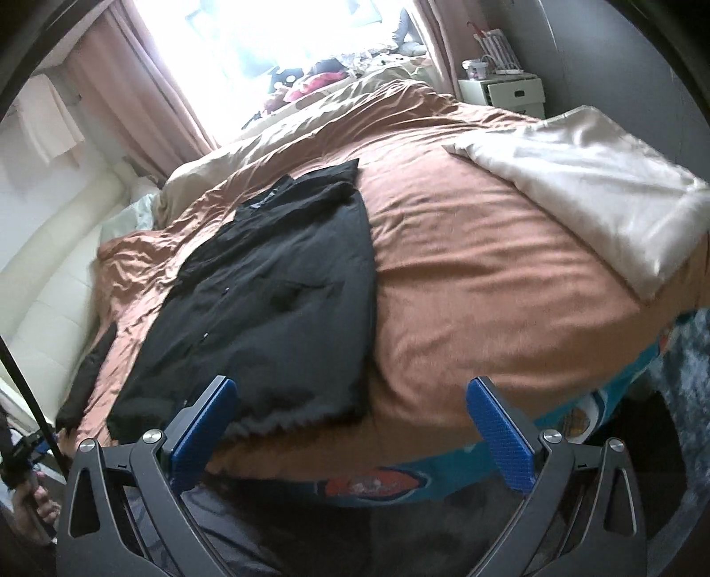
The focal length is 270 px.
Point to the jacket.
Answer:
[275,302]

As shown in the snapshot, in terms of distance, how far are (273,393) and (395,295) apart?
16.7cm

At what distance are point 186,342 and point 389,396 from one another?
0.35 metres

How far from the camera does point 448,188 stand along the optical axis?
0.40 m

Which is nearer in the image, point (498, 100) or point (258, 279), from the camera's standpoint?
point (258, 279)

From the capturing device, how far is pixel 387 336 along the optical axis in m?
0.27

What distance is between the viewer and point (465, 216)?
341 millimetres

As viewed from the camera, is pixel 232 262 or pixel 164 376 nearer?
pixel 164 376

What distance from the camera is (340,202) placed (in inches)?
19.59

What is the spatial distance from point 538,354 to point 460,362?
0.07 m

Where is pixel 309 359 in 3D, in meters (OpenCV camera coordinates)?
(-0.041, 0.070, 0.268)

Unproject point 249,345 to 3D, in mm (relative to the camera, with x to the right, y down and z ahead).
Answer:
(-126, 71, 322)

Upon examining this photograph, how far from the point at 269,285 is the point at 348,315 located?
0.16m

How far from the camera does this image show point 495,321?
23.6cm

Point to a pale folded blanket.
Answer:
[590, 195]

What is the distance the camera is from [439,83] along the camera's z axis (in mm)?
1251

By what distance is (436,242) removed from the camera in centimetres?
33.6

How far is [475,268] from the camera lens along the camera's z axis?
0.28 meters
